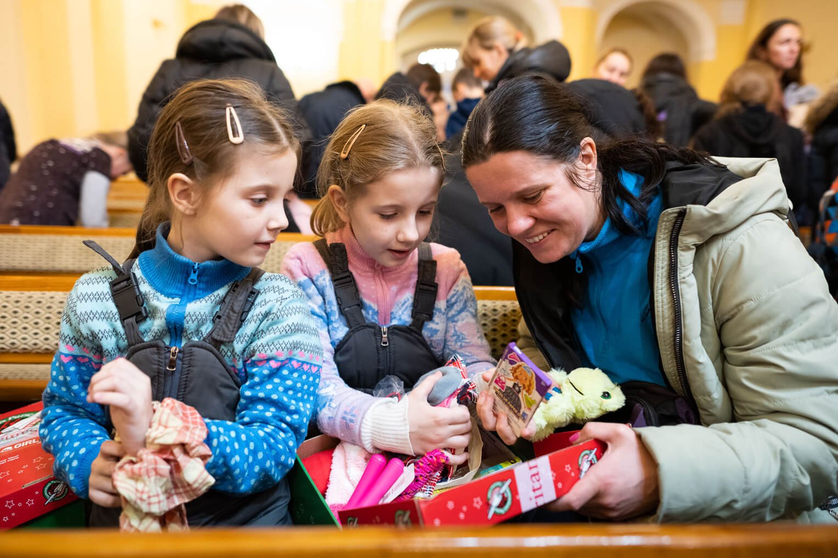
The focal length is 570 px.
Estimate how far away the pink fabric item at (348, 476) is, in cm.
128.7
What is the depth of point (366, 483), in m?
1.25
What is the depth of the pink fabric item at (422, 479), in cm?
124.7
